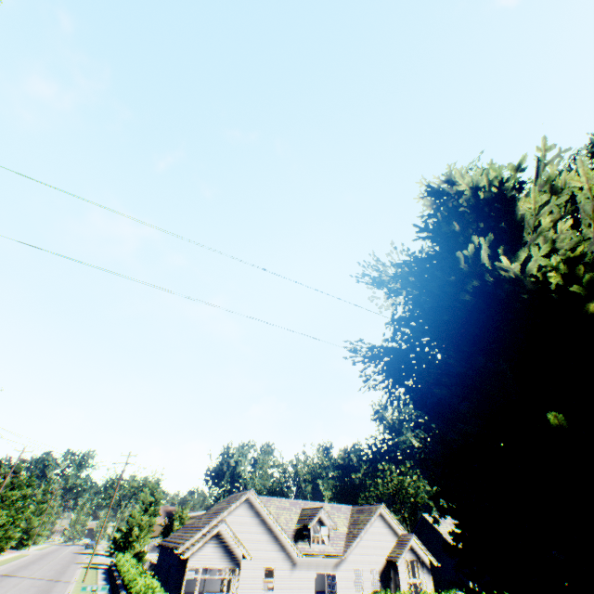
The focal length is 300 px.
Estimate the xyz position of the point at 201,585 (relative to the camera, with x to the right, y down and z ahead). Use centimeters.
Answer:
(-948, 2872, 2959)

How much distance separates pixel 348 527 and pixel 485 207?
3733cm

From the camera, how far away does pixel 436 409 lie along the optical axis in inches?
363

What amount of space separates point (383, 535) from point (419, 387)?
31.0m

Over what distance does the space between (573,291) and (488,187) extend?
2.32 m

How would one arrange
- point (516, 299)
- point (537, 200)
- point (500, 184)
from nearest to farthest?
point (516, 299), point (537, 200), point (500, 184)

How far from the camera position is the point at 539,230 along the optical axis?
421cm

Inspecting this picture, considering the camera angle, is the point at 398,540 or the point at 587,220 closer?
the point at 587,220

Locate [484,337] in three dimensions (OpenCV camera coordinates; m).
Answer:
(2.51, 0.54, 3.98)

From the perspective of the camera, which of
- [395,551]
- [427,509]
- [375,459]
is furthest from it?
[375,459]

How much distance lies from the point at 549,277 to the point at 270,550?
103 feet

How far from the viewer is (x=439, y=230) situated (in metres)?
5.06

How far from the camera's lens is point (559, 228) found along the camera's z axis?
415cm

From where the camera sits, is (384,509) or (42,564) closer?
(384,509)

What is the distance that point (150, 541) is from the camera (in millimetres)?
47750

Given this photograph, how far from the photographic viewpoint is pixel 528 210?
4457mm

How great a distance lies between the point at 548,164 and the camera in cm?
495

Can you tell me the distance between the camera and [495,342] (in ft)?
13.9

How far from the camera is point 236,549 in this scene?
77.1 ft

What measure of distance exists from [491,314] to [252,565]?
101 feet

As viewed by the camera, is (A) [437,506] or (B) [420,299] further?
(B) [420,299]

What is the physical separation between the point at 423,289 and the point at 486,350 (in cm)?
113

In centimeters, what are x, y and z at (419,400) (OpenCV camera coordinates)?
(403, 342, 980)
